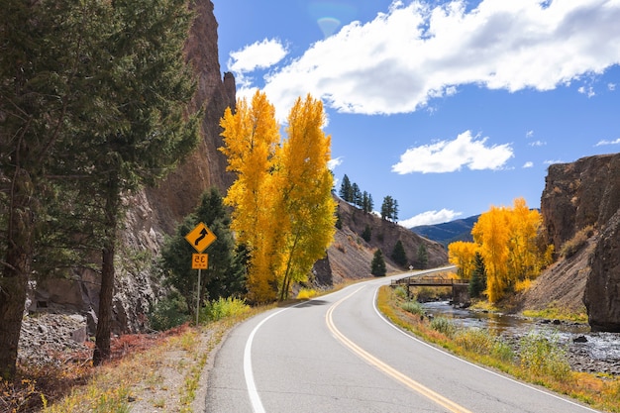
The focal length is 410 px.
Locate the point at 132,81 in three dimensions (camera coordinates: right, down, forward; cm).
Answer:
(-410, -287, 944)

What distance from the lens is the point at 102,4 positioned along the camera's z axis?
7848 mm

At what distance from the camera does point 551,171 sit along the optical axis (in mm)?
57906

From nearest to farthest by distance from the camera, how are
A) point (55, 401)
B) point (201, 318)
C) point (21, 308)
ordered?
point (55, 401)
point (21, 308)
point (201, 318)

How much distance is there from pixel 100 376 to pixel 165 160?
5.91m

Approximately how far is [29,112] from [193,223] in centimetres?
1433

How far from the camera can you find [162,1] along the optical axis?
32.3 feet

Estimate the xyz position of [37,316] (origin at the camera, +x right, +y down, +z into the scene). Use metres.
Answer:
(-8.70, 3.50, 13.05)

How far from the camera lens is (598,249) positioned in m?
32.8

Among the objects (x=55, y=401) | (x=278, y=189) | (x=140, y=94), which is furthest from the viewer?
(x=278, y=189)

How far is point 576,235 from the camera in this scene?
4519 cm

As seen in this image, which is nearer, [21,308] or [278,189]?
[21,308]

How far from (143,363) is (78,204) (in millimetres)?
5072

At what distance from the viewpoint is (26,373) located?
8.58m

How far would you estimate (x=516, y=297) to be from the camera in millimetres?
49781

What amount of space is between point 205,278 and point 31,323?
9.60m

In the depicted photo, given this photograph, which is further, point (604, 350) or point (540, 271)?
point (540, 271)

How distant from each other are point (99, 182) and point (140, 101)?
7.53ft

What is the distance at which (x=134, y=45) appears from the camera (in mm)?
9352

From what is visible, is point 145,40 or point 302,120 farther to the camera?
point 302,120

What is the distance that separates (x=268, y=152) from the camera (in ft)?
91.5

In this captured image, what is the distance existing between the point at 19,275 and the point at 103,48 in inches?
201

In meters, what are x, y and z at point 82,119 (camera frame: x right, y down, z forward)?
(-5.11, -1.96, 9.20)
